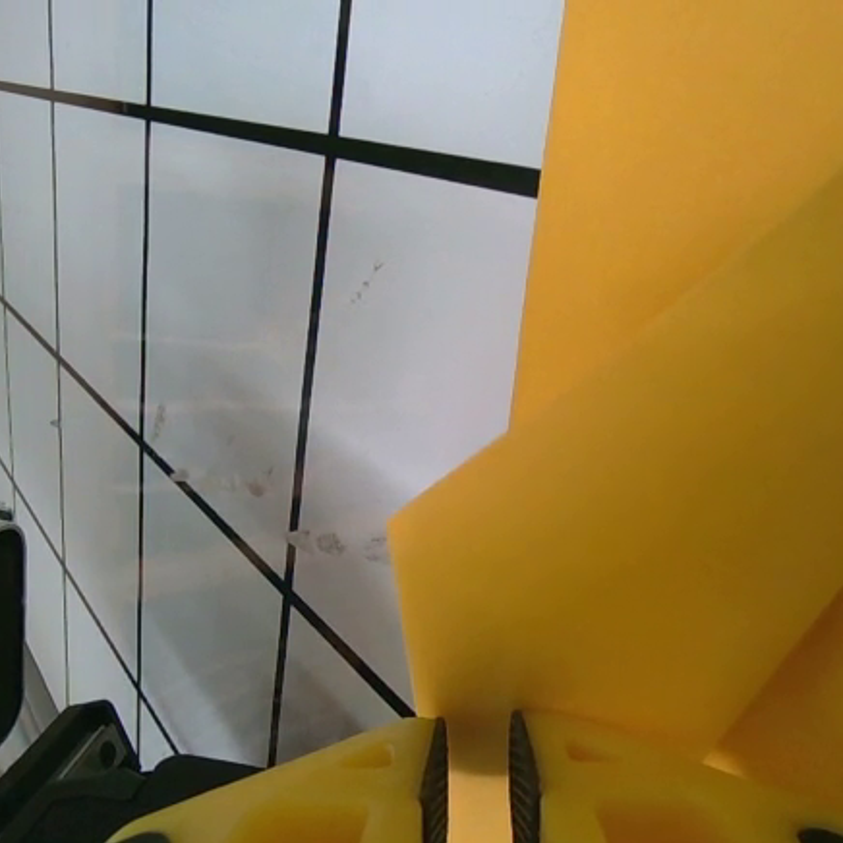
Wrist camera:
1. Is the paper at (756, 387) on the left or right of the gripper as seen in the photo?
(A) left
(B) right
B
